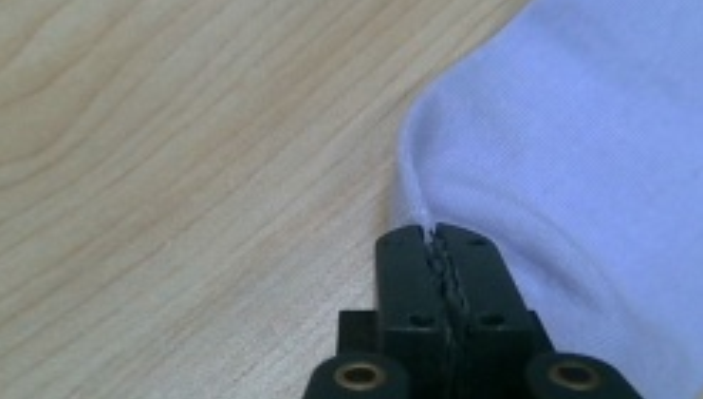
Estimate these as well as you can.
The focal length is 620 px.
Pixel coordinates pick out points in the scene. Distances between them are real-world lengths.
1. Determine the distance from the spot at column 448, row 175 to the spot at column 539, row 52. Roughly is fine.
0.04 m
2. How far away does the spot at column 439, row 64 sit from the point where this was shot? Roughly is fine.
0.15 m
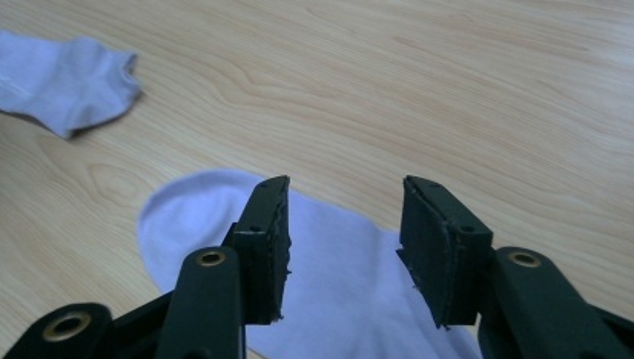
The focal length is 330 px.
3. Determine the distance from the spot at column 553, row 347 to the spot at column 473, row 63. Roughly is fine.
0.26 m
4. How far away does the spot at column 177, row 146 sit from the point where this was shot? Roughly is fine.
0.23 m
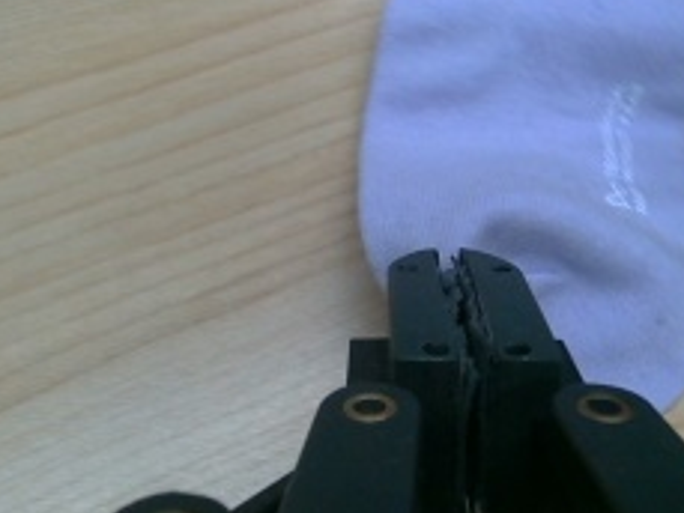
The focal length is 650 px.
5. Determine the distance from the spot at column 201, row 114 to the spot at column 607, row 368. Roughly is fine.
0.11 m
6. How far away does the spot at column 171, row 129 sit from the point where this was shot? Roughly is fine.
0.16 m
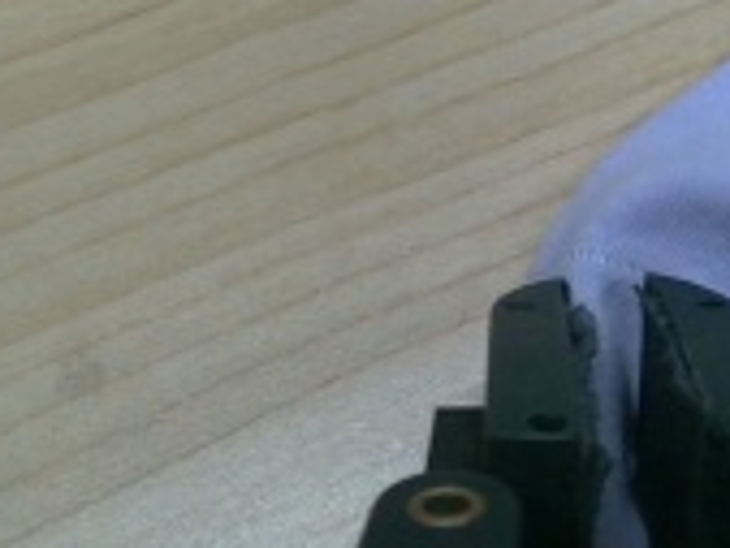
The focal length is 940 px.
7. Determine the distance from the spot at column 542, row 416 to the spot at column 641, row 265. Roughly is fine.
0.03 m
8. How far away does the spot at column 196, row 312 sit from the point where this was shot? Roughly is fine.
0.12 m
